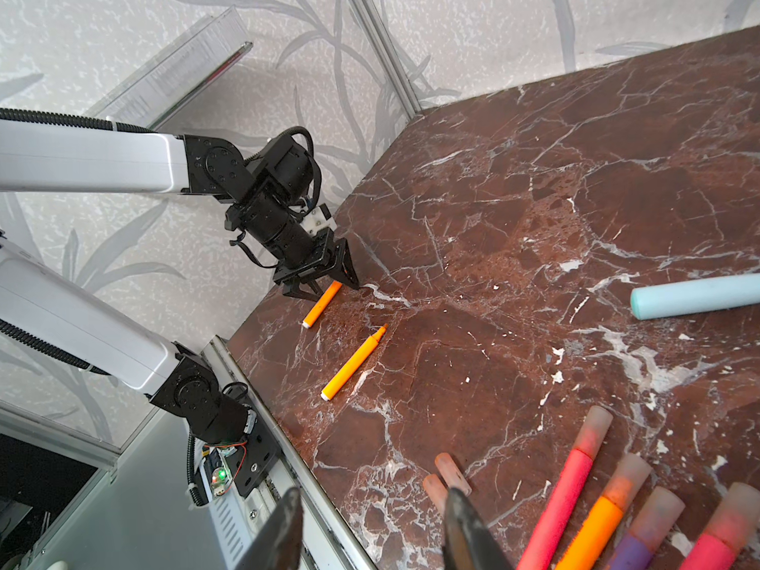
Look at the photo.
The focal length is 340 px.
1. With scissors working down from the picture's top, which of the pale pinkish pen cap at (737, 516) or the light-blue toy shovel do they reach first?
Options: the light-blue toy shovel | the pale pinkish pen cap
the light-blue toy shovel
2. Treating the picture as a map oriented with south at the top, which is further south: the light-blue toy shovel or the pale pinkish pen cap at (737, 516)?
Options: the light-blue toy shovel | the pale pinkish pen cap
the light-blue toy shovel
